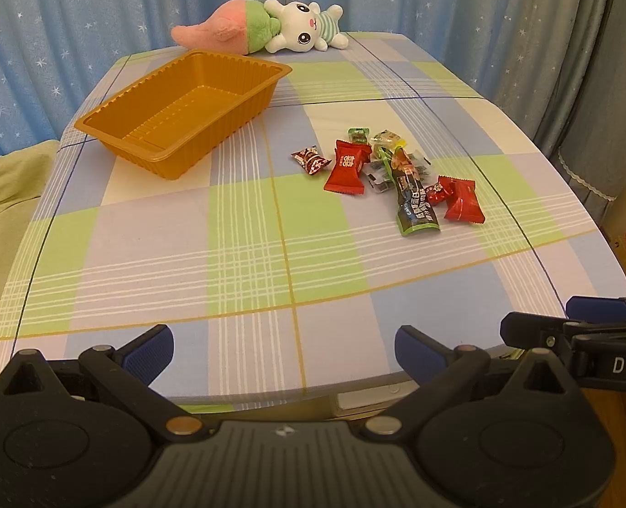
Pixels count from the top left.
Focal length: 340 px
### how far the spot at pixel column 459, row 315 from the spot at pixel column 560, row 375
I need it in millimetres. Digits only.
241

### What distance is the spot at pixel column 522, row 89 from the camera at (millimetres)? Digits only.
1100

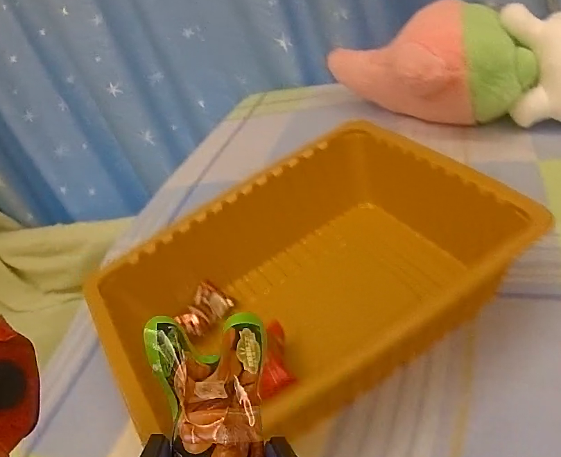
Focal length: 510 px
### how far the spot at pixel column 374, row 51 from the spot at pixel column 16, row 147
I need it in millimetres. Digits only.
918

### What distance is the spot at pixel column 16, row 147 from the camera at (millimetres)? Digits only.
1125

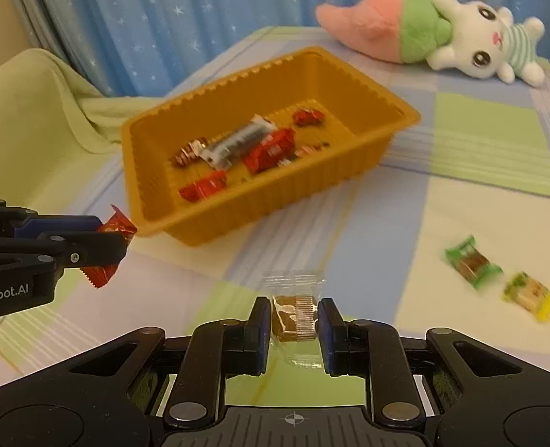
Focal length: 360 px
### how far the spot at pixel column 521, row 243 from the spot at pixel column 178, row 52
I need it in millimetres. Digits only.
994

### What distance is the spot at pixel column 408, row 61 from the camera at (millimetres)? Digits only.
483

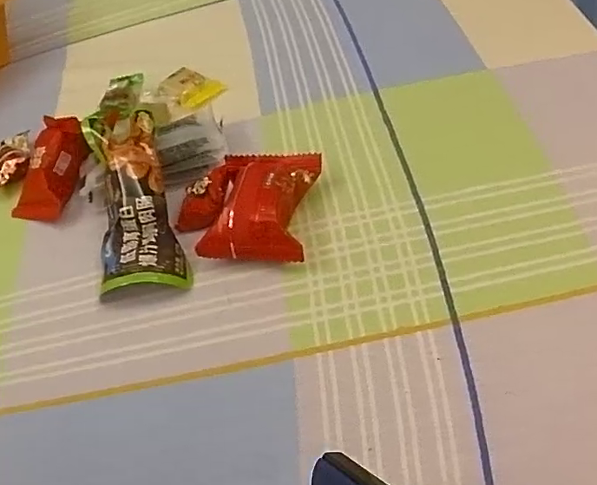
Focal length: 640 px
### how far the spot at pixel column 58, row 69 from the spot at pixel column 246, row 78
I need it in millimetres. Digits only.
166

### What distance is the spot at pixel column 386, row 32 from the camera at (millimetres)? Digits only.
433

